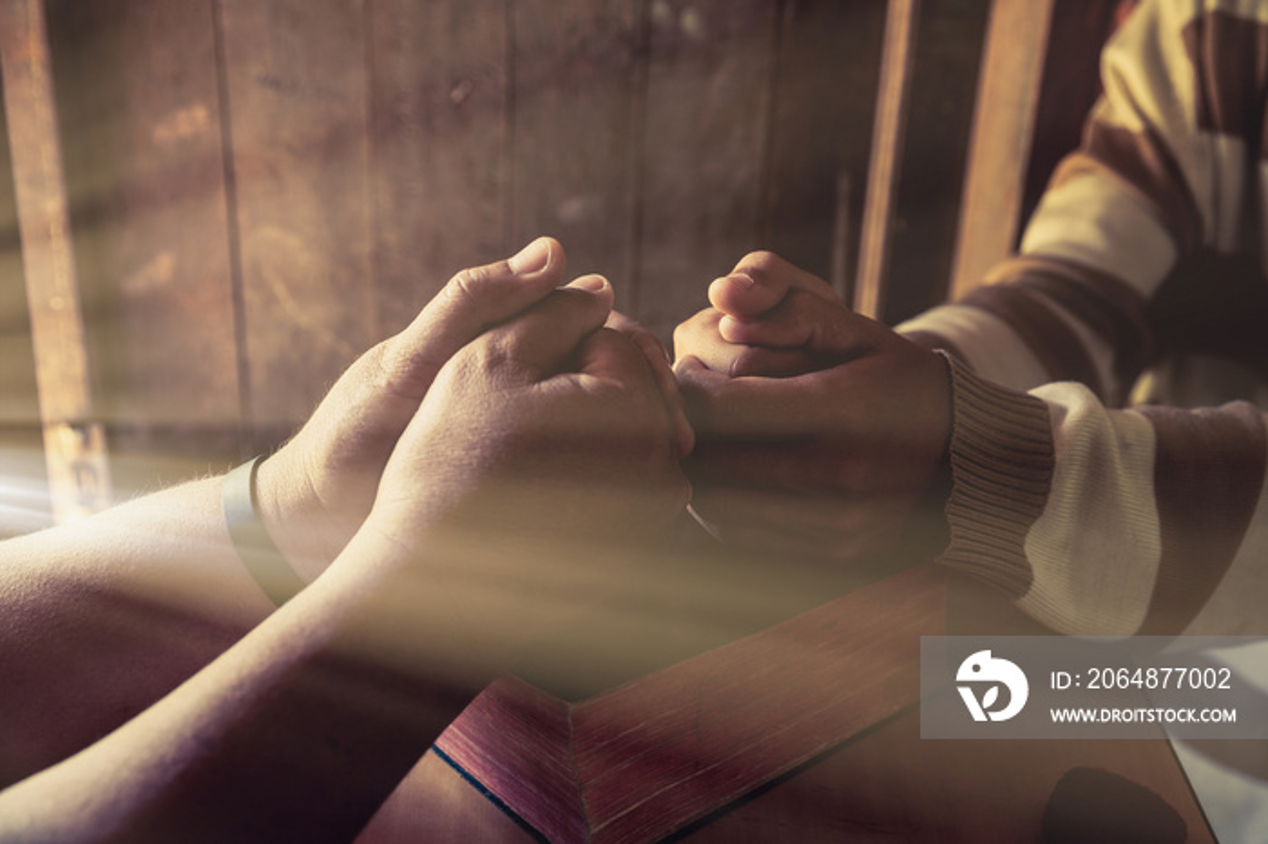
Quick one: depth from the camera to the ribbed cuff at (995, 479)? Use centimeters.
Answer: 36.5 cm
